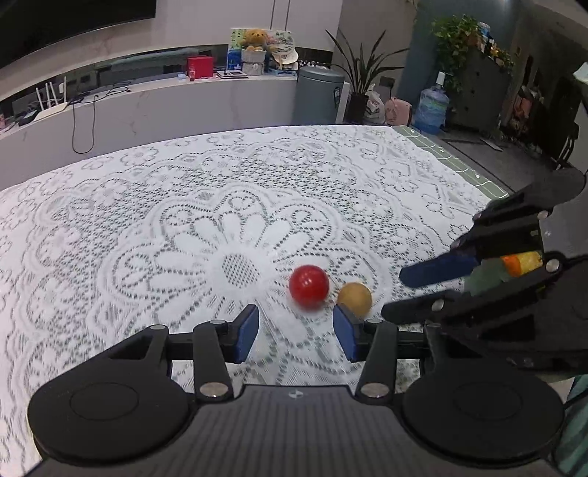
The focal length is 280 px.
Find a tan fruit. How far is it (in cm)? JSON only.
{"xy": [355, 298], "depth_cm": 18.8}
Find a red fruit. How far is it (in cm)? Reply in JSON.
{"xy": [309, 286], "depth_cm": 18.9}
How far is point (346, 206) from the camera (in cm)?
30.5
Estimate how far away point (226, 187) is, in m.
0.301
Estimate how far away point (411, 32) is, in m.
1.620
